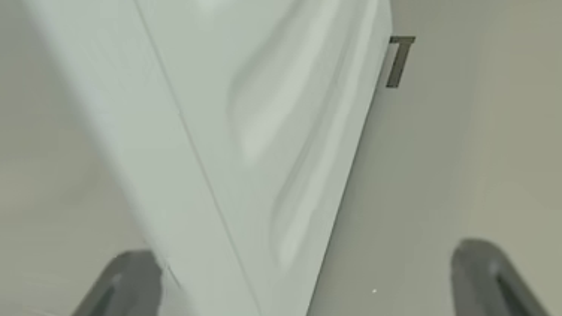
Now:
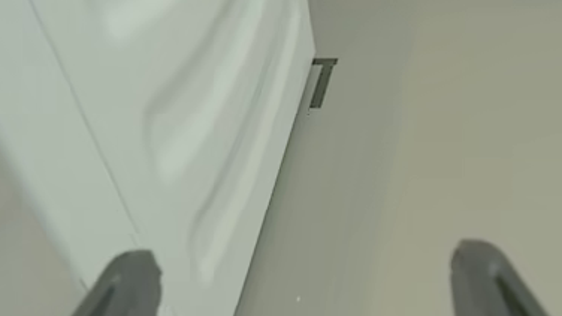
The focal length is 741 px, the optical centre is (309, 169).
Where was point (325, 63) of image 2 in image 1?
[402, 41]
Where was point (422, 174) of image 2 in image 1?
[507, 158]
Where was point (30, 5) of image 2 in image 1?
out of view
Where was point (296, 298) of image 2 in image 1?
[375, 285]
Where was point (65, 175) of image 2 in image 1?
[151, 154]
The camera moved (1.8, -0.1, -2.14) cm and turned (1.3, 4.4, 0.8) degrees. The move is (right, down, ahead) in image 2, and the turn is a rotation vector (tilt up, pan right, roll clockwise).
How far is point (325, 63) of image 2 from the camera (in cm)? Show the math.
Same point in image 1: (402, 41)
Lens distortion: small
With the camera's turn undone = (402, 41) rotated by (-1.3, -4.4, -0.8) degrees = (343, 58)
Shift in x = 343 - 325 = 18 px
Pixels from centre = 343 - 309 = 34 px
Depth = (focal length × move right - pixels from centre × move ahead) / shift = (741 × 1.8 - 34 × (-2.14)) / 18 = (1333.8 - (-72.76)) / 18 = 1406.56 / 18 = 78.1 cm
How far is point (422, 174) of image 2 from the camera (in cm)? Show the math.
Same point in image 1: (507, 158)
Lens distortion: small
With the camera's turn undone = (507, 158) rotated by (-1.3, -4.4, -0.8) degrees = (447, 173)
Shift in x = 447 - 422 = 25 px
Pixels from centre = 447 - 309 = 138 px
Depth = (focal length × move right - pixels from centre × move ahead) / shift = (741 × 1.8 - 138 × (-2.14)) / 25 = (1333.8 - (-295.32)) / 25 = 1629.12 / 25 = 65.2 cm
